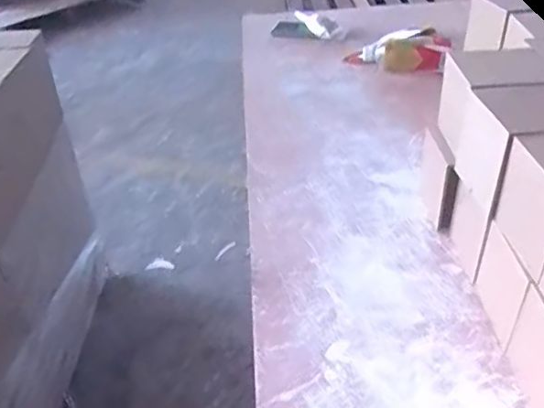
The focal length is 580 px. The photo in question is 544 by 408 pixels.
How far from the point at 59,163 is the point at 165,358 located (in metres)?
0.58

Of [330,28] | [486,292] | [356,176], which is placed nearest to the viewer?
[486,292]

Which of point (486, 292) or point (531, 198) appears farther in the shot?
point (486, 292)

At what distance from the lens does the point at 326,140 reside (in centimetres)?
100.4

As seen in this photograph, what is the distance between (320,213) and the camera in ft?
2.77

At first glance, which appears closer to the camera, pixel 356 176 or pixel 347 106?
pixel 356 176

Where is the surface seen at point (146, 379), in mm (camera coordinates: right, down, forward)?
(-323, 454, 1491)

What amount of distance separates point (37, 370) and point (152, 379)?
34.6 centimetres

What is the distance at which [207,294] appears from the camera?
1690 millimetres

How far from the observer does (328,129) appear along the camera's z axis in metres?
1.04

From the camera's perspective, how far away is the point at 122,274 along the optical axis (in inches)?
68.79

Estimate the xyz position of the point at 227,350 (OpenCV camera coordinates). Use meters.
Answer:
(-0.119, 0.393, 1.539)

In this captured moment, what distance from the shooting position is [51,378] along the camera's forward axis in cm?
128.9

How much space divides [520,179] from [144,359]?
121.5cm

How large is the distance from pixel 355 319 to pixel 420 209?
0.767 feet

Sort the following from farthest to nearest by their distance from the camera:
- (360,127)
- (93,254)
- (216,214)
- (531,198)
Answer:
(216,214) > (93,254) > (360,127) > (531,198)

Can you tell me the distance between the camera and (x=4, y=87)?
43.51 inches

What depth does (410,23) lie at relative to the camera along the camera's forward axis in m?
1.41

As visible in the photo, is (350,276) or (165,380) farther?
(165,380)

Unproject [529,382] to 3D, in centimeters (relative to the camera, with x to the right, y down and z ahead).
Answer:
(26.6, 18.5, 59.3)

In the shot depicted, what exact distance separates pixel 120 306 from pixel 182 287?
0.617 ft

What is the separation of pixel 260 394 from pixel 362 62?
2.763ft

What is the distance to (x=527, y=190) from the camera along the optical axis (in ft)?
1.86
